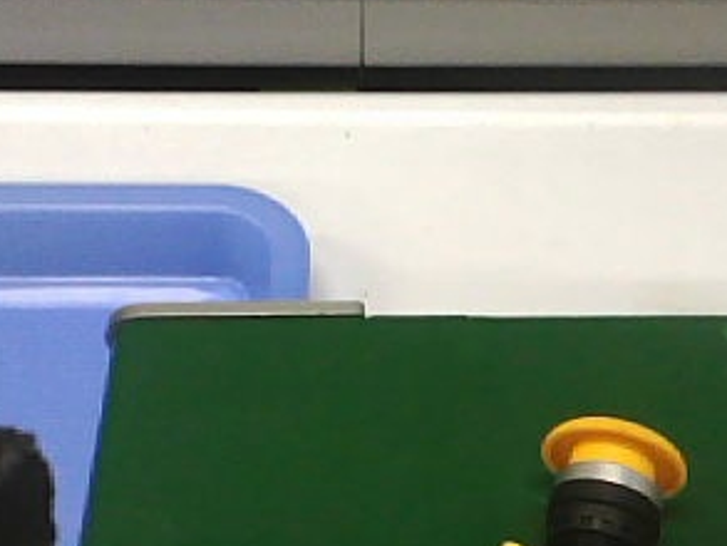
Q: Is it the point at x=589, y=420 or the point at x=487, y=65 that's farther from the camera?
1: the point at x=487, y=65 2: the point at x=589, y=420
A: 1
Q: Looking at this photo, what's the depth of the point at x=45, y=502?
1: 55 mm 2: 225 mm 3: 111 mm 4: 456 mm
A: 3
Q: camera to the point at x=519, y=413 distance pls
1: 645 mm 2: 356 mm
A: 2
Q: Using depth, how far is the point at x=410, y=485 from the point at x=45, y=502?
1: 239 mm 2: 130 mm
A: 1
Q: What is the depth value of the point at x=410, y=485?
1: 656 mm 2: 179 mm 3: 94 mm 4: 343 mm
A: 4
